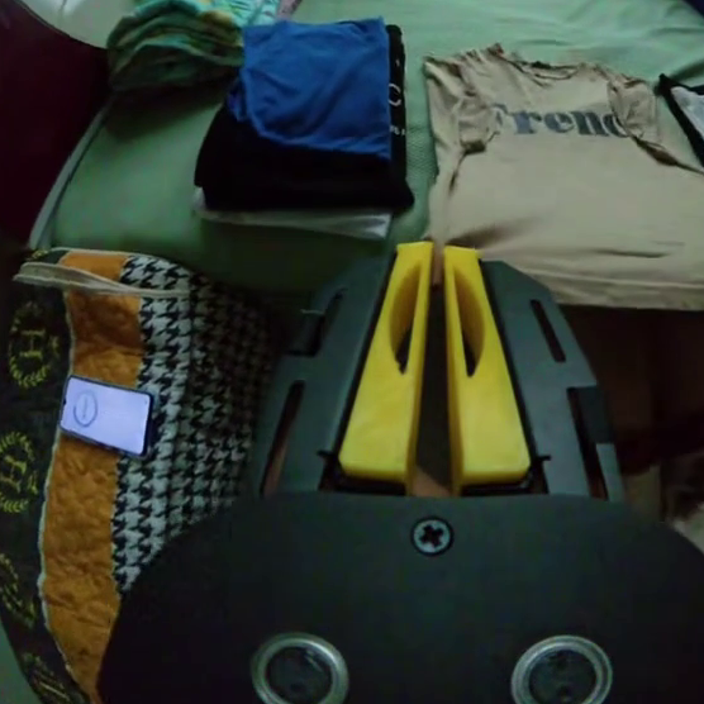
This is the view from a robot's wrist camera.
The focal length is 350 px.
> How much farther away does the point at <237, 307> sit than the point at <333, 218>?
A. 17 centimeters
B. 8 centimeters
A.
> please estimate depth for the point at <331, 220>
A. 61 centimeters
B. 37 centimeters
A.
> farther from camera: the point at <242, 320> or the point at <400, 184>?
A. the point at <400, 184>
B. the point at <242, 320>
B.
> How far from the point at <333, 218> is the point at <125, 237>?
A. 48 centimeters
B. 76 centimeters
C. 30 centimeters
D. 19 centimeters
A.
